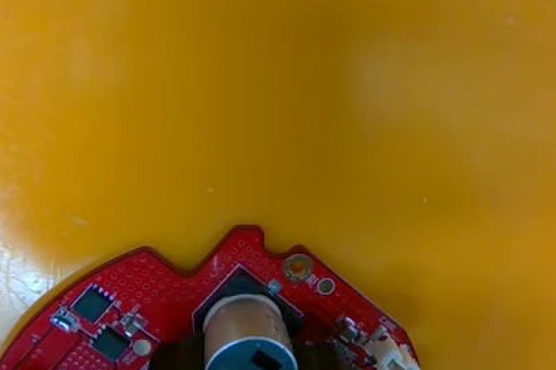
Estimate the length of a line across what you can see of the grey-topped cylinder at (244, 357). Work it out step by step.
Actual span ~ 1.5 cm
Opposite edges: (204, 359), (293, 356)
Span in the image = sqrt((293 - 204)**2 + (359 - 356)**2) = 89 px
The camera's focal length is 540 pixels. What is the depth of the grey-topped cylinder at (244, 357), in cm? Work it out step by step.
Distance = focal length * actual span / span in the image = 540 * 1.5 / 89 = 9.1 cm
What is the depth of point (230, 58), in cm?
9.0
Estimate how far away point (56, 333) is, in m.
0.103
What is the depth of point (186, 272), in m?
0.104
